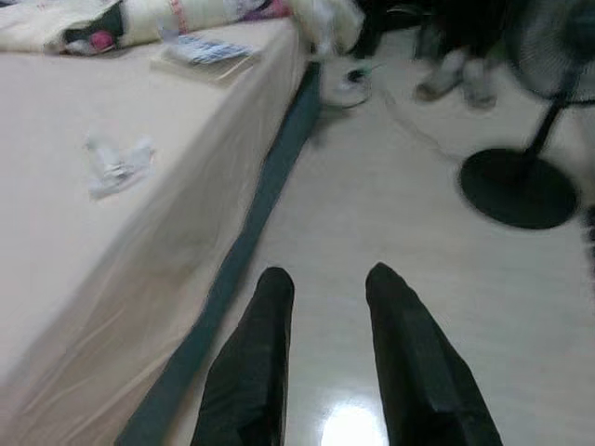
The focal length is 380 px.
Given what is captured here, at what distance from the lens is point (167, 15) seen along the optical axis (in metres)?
0.852

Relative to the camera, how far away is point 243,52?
2.601ft

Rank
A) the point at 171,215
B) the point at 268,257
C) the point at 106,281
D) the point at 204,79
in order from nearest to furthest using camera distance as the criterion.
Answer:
the point at 106,281 < the point at 171,215 < the point at 204,79 < the point at 268,257

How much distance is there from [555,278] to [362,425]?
59.0 centimetres

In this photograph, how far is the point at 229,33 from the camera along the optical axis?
35.25 inches

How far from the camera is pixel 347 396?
0.782m

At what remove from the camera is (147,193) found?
57.1 centimetres

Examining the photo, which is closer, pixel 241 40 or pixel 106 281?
pixel 106 281

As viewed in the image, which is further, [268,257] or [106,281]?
[268,257]

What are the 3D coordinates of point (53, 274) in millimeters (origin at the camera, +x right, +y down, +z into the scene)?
(-311, 67, 475)

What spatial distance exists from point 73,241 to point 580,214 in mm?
1200

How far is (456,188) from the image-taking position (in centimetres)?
113.9

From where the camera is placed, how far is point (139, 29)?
0.846 metres

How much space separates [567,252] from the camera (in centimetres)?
95.8

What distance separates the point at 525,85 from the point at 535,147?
0.700 ft

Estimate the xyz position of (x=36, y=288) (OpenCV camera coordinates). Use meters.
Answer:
(-0.324, 0.082, 0.463)

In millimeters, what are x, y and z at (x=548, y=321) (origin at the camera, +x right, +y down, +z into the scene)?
(567, 226, 856)

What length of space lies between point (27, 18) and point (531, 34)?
1.176 metres

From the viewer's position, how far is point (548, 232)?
100.0 cm

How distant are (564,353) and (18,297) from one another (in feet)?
3.295

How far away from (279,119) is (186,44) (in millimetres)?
264

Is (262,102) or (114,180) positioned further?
(262,102)

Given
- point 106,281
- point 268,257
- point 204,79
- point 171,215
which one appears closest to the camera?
point 106,281
